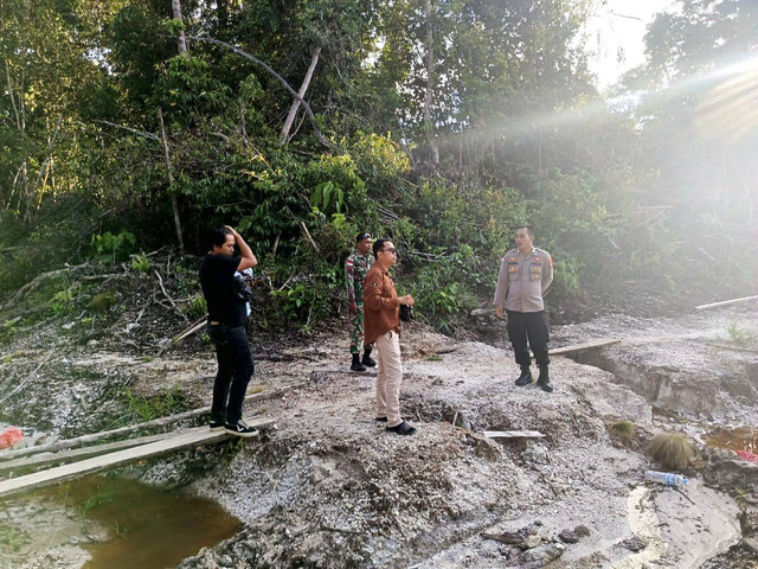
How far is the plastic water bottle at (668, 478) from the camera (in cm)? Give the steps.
Edge pixels: (643, 475), (687, 482)
Physical size ≈ 36.1 cm
Size in the image = √((687 - 643)² + (482 - 475)²) = 45 px
Focal length ≈ 460 px
Distance = focal length × physical size / size in the image = 460 × 36.1 / 45 = 369.0 cm
